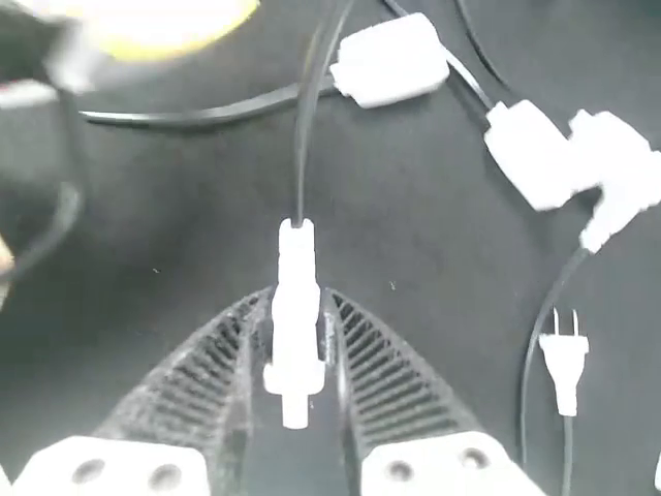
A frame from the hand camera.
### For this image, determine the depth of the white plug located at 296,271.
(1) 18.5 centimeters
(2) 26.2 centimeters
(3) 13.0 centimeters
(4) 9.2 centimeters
3

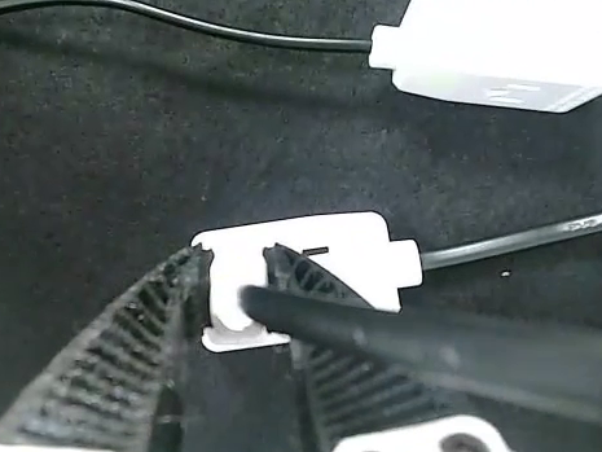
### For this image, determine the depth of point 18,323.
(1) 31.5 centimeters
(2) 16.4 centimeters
2

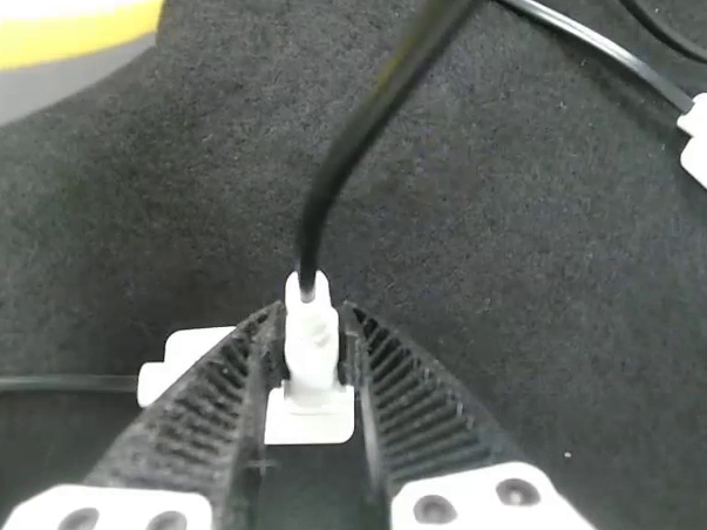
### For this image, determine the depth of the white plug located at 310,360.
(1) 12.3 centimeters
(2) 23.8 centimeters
1

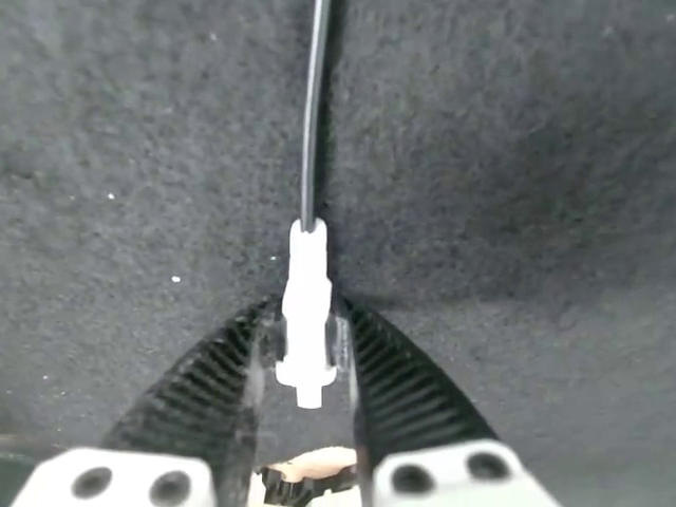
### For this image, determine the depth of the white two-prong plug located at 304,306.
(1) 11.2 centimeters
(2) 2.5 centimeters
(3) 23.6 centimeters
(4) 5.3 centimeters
1

